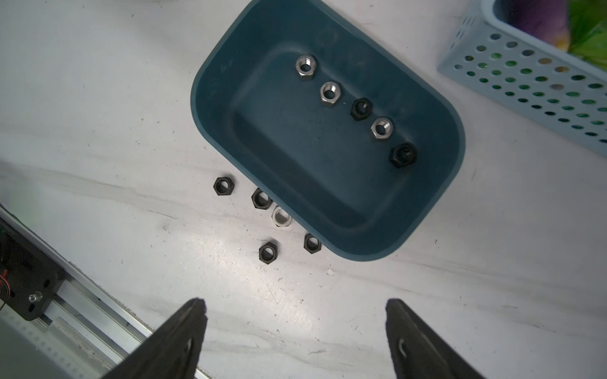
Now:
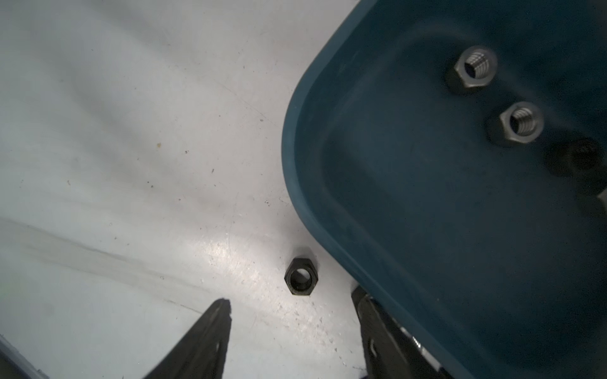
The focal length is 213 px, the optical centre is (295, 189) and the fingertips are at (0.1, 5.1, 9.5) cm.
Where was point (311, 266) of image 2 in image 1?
[230, 181]
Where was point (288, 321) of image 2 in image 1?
[219, 215]
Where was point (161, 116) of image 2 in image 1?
[143, 103]
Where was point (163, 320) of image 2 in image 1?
[146, 223]
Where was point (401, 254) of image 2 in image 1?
[279, 170]
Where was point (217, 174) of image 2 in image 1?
[176, 134]
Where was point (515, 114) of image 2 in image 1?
[326, 88]
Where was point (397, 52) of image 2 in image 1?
[270, 61]
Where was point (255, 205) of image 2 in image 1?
[198, 149]
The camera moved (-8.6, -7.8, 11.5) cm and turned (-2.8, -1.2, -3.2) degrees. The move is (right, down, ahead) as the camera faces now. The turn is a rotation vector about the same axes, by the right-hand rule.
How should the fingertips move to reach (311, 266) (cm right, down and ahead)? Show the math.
Same point in image 1: (230, 181)
Lens distortion: small
Corrected for the turn = (230, 181) rotated by (2.8, 1.2, 3.2) degrees = (235, 167)
Disparity in y = 167 - 266 = -99 px
Pixels from centre = 167 - 189 = -22 px
Depth = (focal length * move down - pixels from centre * move ahead) / disparity = (213 * (-7.8) - (-22) * 11.5) / (-99) = (-1661.4 - (-253)) / (-99) = -1408.4 / (-99) = 14.2 cm
Right of the camera ≈ 1.0 cm
Down from the camera ≈ 4.8 cm
From the fingertips = (right, down, depth) - fingertips = (1.0, 4.8, 14.2) - (0.1, 5.1, 9.5) = (0.9, -0.3, 4.7) cm
Between the fingers? no
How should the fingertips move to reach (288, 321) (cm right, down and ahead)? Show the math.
Same point in image 1: (219, 215)
Lens distortion: small
Corrected for the turn = (219, 215) rotated by (2.8, 1.2, 3.2) degrees = (223, 200)
Disparity in y = 200 - 321 = -121 px
Pixels from centre = 200 - 189 = 11 px
Depth = (focal length * move down - pixels from centre * move ahead) / disparity = (213 * (-7.8) - 11 * 11.5) / (-121) = (-1661.4 - 126.5) / (-121) = -1787.9 / (-121) = 14.8 cm
Right of the camera ≈ -0.5 cm
Down from the camera ≈ 8.5 cm
From the fingertips = (right, down, depth) - fingertips = (-0.5, 8.5, 14.8) - (0.1, 5.1, 9.5) = (-0.6, 3.4, 5.3) cm
Between the fingers? no
